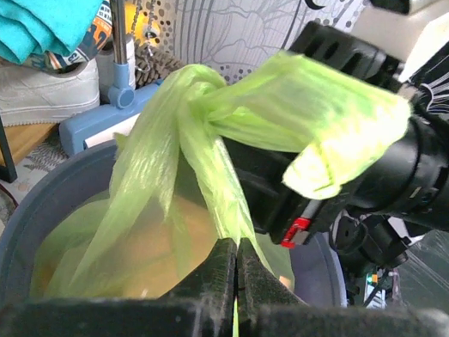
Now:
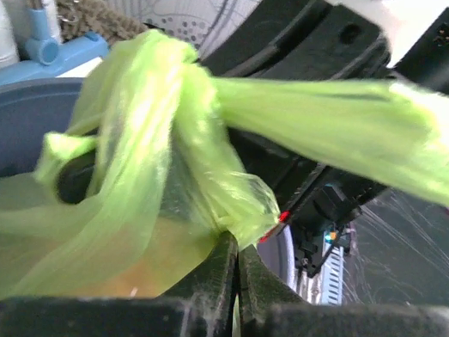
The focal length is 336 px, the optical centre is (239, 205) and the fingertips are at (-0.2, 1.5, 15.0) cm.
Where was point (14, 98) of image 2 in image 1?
[108, 152]
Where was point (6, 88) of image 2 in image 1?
[101, 146]
